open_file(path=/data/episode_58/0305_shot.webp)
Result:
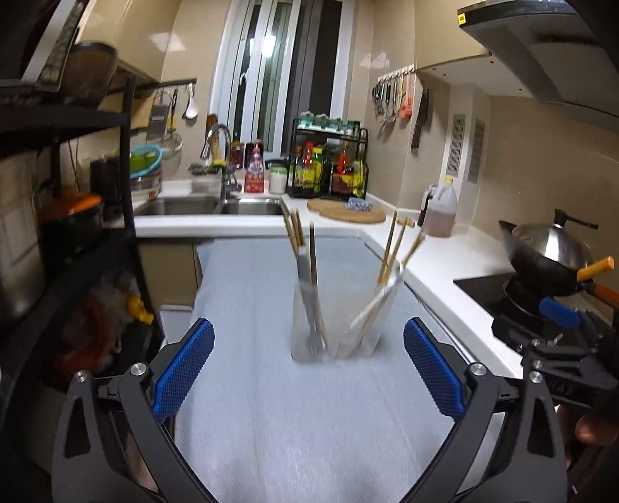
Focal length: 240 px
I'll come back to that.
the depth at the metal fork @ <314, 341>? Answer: 336 millimeters
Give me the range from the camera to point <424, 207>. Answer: 905 millimeters
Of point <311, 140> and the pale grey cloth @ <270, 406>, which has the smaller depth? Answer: the pale grey cloth @ <270, 406>
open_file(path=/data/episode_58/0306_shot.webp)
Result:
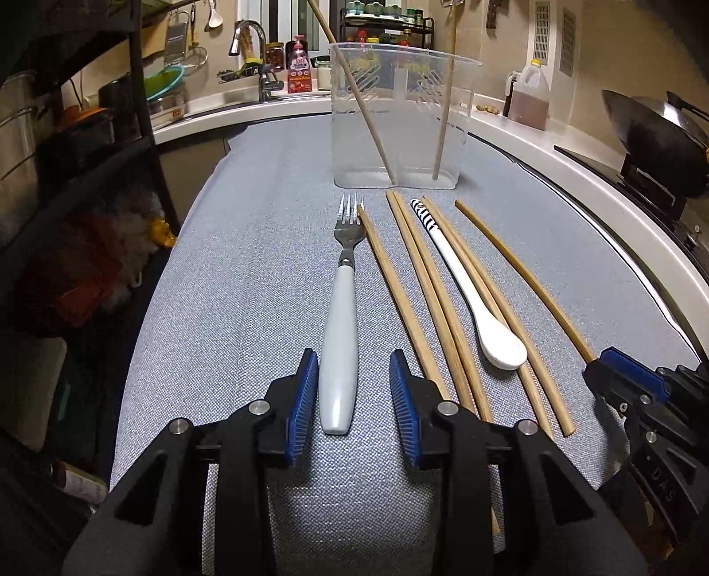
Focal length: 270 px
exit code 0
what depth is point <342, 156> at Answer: 251 millimeters
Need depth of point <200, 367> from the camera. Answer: 122 millimeters
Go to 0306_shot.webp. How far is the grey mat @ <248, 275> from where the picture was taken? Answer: 173 millimeters
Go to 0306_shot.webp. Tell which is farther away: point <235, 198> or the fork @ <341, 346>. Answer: point <235, 198>
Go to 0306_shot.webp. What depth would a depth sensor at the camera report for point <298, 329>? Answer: 143 millimeters
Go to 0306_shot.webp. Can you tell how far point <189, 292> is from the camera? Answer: 160 millimeters
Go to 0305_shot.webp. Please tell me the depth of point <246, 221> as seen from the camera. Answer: 786 millimeters
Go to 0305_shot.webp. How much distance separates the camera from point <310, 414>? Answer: 262 millimeters
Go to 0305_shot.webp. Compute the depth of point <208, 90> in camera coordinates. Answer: 964 millimeters
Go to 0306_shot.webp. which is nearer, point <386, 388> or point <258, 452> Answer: point <258, 452>
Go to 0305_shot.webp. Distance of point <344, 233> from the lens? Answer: 838 millimeters
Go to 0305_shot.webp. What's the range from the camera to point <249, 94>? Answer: 1118 millimeters
